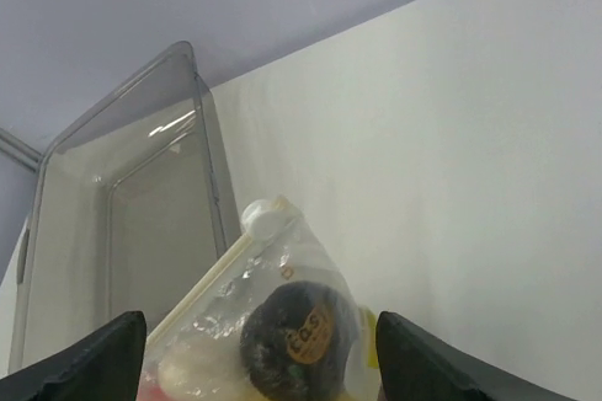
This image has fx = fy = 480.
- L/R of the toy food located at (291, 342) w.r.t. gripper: Right.
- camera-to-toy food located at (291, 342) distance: 9 in.
